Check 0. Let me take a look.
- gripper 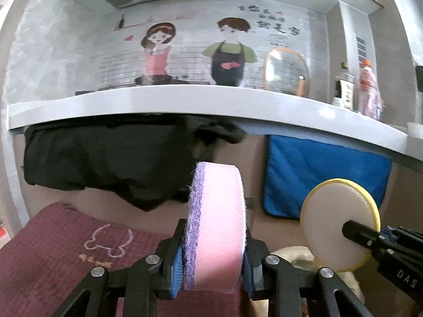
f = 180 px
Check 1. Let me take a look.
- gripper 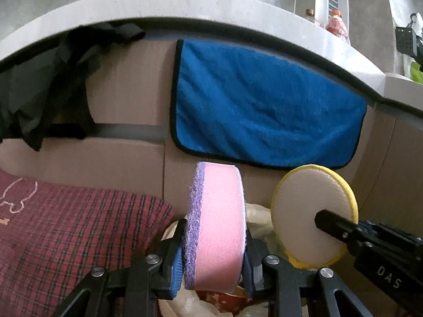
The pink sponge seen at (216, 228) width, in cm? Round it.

3cm

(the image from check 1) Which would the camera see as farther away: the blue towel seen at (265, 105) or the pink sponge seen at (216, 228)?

the blue towel

